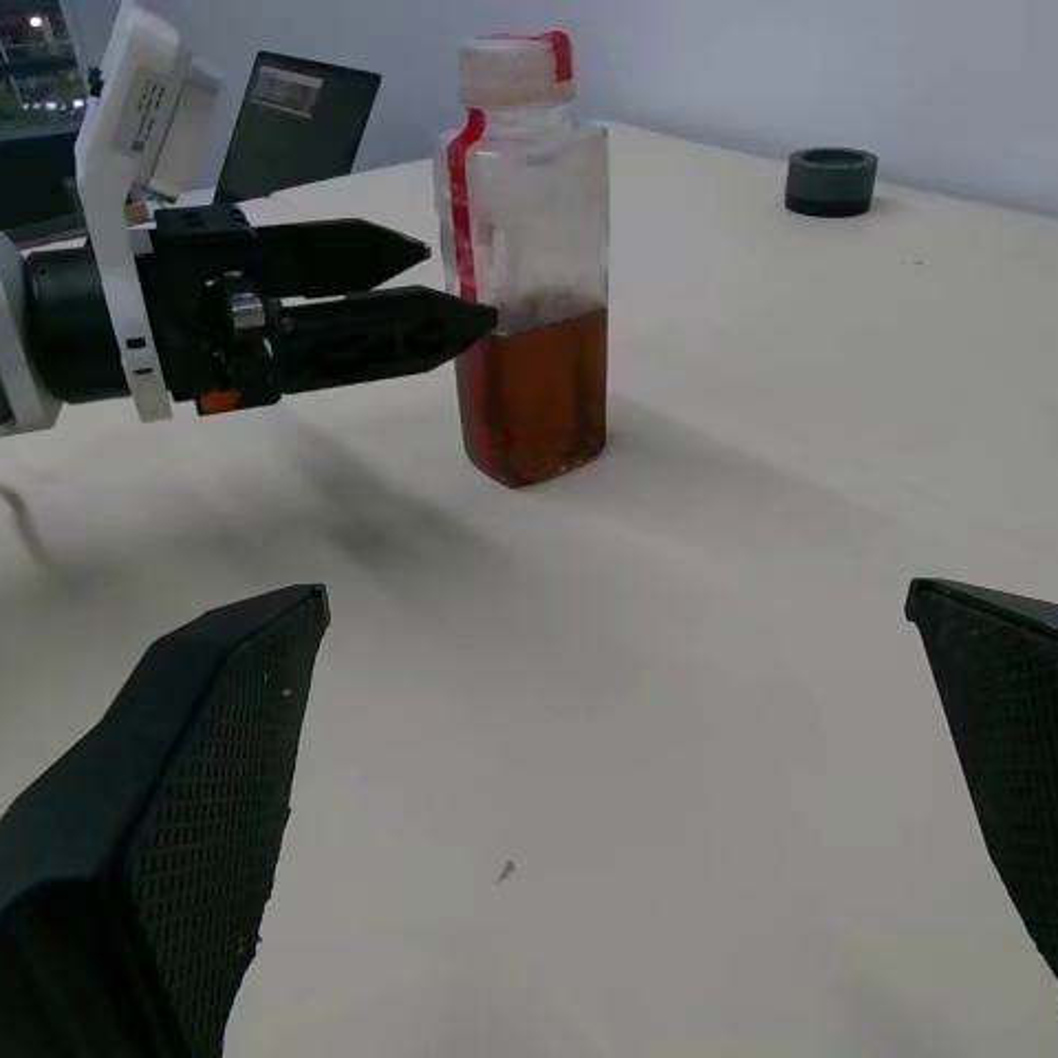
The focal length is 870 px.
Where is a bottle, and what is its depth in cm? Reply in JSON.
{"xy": [523, 175], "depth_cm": 30.6}
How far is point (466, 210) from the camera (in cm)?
31.4
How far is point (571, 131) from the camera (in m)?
0.313
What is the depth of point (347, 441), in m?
0.420
